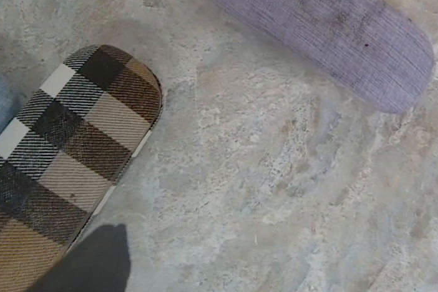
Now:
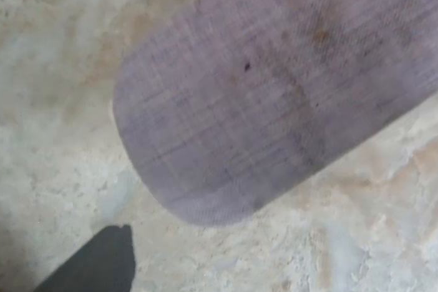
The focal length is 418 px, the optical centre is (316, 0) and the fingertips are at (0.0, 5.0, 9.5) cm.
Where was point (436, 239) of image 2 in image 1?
[376, 116]
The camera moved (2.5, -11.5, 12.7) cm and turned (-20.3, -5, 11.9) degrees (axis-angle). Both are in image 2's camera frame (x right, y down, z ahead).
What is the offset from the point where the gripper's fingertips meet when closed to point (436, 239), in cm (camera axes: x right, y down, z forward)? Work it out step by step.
Same point in image 1: (376, 116)
Lens distortion: small
With the camera's turn undone = (376, 116) rotated by (20.3, 5, -11.9) degrees = (419, -52)
Parallax in y = -52 - 239 = -291 px
Pixels from centre = -52 - 0 = -52 px
Depth = (focal length · move down - pixels from centre · move ahead) / parallax = (418 · (-11.5) - (-52) · 12.7) / (-291) = (-4807 - (-660.4)) / (-291) = -4146.6 / (-291) = 14.2 cm
Right of the camera ≈ 4.1 cm
Down from the camera ≈ 7.6 cm
Offset = (right, down, depth) - fingertips = (4.1, 7.6, 14.2) - (0.0, 5.0, 9.5) = (4.1, 2.6, 4.7) cm
Between the fingers? no
